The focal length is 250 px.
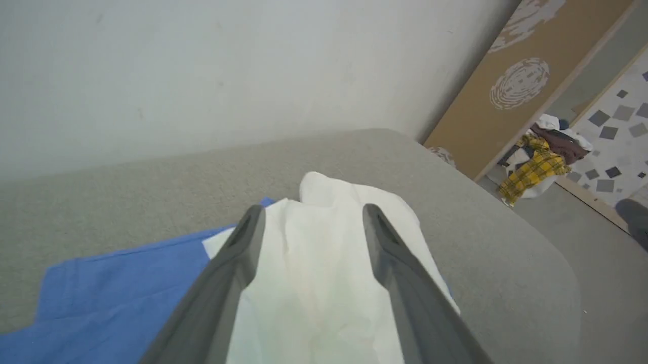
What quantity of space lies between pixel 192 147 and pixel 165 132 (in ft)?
0.185

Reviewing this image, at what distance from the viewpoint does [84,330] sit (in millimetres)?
149

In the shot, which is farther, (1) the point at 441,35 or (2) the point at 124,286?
(1) the point at 441,35

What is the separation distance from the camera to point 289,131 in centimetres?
58.2

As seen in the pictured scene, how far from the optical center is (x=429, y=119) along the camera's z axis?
988mm

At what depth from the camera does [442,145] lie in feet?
3.430

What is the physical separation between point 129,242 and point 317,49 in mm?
449

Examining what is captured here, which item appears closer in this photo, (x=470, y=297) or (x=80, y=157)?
(x=470, y=297)

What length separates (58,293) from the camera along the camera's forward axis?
0.158 metres

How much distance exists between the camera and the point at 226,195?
0.898 feet

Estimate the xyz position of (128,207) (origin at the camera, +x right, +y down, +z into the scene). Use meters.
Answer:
(-0.182, 0.013, 0.227)

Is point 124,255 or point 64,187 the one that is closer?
point 124,255

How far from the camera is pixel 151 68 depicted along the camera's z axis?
0.343 metres

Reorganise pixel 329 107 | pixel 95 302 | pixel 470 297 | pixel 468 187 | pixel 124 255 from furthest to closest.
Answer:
pixel 329 107 > pixel 468 187 > pixel 470 297 > pixel 124 255 > pixel 95 302

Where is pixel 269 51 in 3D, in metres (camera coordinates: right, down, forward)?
(-0.093, -0.247, 0.426)

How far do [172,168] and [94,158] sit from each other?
21.0 cm

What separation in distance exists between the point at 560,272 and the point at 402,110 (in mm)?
604

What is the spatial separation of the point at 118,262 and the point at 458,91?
1.135 meters

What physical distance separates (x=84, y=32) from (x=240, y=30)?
0.643 ft

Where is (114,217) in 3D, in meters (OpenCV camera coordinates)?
(-0.187, 0.021, 0.215)

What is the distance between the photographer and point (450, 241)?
34.2 cm

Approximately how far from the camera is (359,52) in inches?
21.29

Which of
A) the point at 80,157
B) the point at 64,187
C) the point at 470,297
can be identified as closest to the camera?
the point at 64,187
